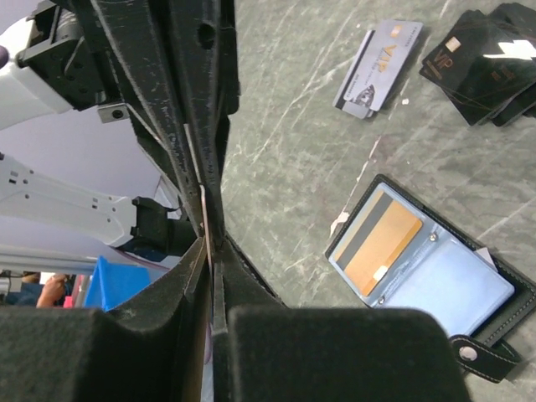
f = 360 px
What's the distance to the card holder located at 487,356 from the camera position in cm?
23
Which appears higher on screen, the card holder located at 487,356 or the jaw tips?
the jaw tips
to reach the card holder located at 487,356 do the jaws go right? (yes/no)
yes
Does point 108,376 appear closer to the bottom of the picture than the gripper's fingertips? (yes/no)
yes
